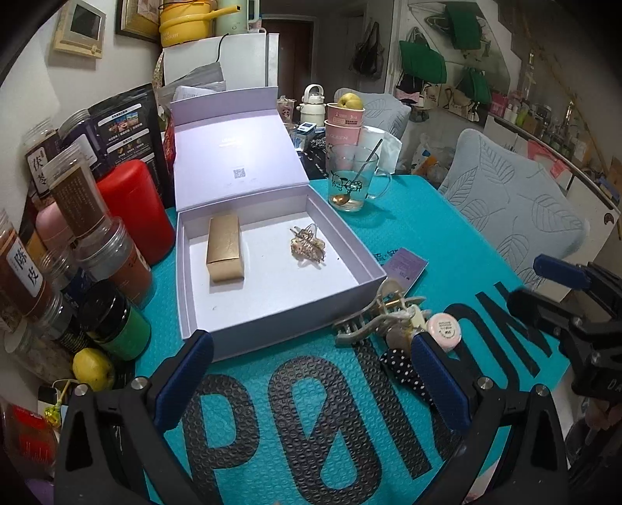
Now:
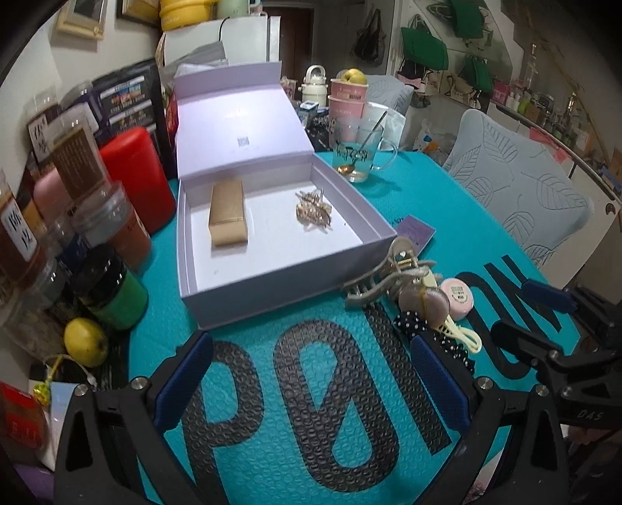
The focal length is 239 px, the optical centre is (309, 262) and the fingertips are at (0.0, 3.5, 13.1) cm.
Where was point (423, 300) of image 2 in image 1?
[408, 340]
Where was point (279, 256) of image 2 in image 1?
[274, 293]
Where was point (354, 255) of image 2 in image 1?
[344, 297]
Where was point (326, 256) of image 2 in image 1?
[318, 300]
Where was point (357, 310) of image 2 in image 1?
[347, 347]
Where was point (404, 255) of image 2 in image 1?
[392, 296]
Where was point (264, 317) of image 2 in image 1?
[260, 353]
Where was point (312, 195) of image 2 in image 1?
[306, 231]
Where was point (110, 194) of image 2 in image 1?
[111, 232]
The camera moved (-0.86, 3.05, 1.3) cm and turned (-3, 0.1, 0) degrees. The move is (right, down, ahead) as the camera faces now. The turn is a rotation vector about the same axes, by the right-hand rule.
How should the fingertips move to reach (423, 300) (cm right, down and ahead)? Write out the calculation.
Match in image 1: (408, 340)
Lens distortion: too large to triangulate
Estimated depth ≈ 20.6 cm
Right of the camera ≈ 10.7 cm
Down from the camera ≈ 3.6 cm
From the fingertips = (right, down, depth) − fingertips = (10.7, 3.6, 20.6) − (0.0, 3.5, 13.1) = (10.7, 0.1, 7.5) cm
If I closed now, would that point be between the fingertips? no
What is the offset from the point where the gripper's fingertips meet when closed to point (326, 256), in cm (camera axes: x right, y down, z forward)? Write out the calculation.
Match in image 1: (318, 300)
Lens distortion: small
With the camera's turn undone = (318, 300) rotated by (3, -0.1, 0) degrees = (318, 287)
Parallax in y = 287 − 256 = 31 px
Pixels from centre = 287 − 262 = 25 px
Depth = (focal length × move down − pixels from centre × move ahead) / parallax = (239 × 3.05 − 25 × 1.3) / 31 = (728.95 − 32.5) / 31 = 696.45 / 31 = 22.5 cm
Right of the camera = (x − centre x) × depth / focal length = (326 − 309) × 22.5 / 239 = 1.6 cm
Down from the camera = (y − centre y) × depth / focal length = (256 − 262) × 22.5 / 239 = -0.6 cm
From the fingertips = (right, down, depth) − fingertips = (1.6, -0.6, 22.5) − (0.0, 3.5, 13.1) = (1.6, -4.1, 9.4) cm
If I closed now, would that point be between the fingertips? no
